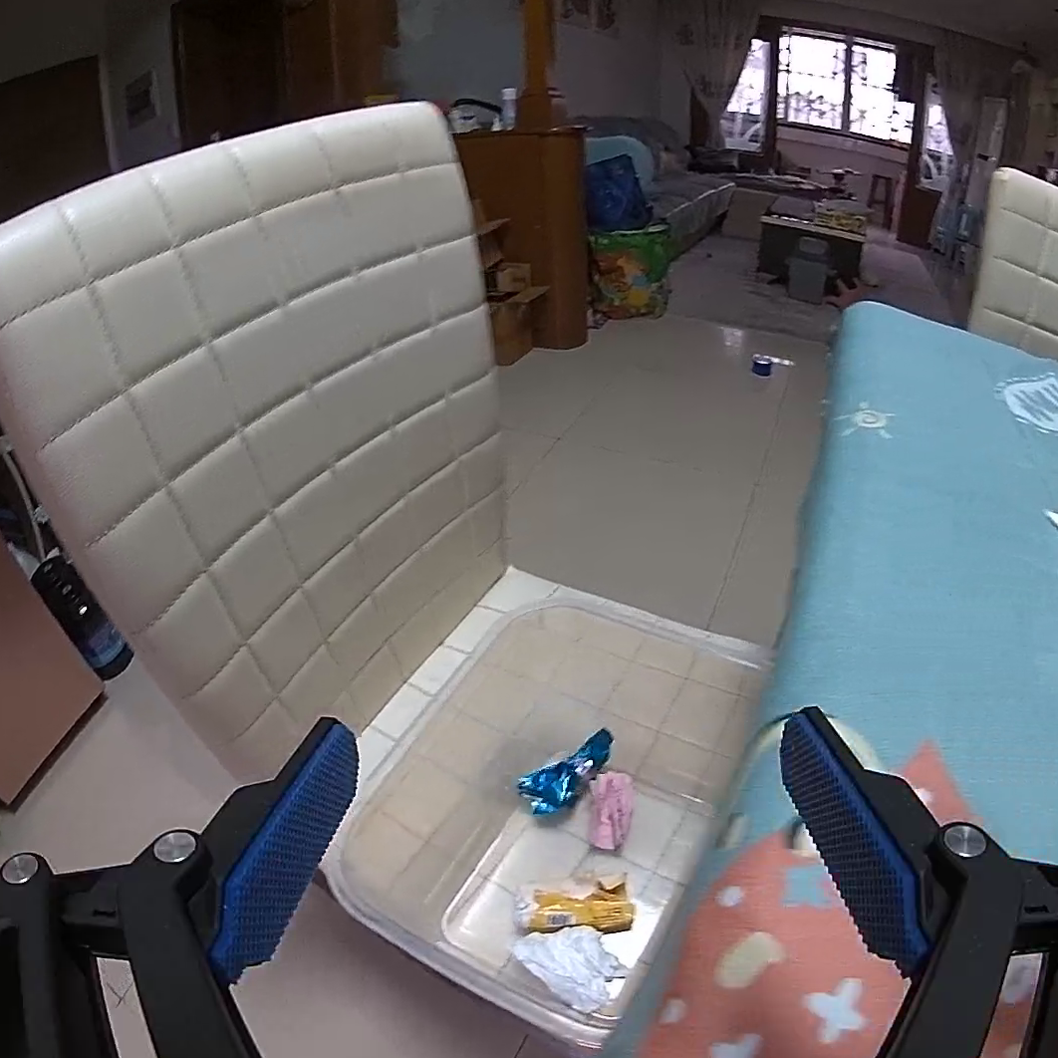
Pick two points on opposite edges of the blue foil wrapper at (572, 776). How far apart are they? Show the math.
Real span ≈ 7.5 cm
Endpoints: (531, 802), (610, 754)
Span in the image = √((610 − 531)² + (802 − 754)²) = 92 px
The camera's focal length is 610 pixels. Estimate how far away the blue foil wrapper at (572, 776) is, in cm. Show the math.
Depth = focal length × real span / span in the image = 610 × 7.5 / 92 = 49.7 cm
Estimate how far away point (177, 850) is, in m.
0.064
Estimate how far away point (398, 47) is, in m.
1.807
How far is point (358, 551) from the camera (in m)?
0.470
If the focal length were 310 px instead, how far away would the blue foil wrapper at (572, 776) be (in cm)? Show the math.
Depth = focal length × real span / span in the image = 310 × 7.5 / 92 = 25.3 cm
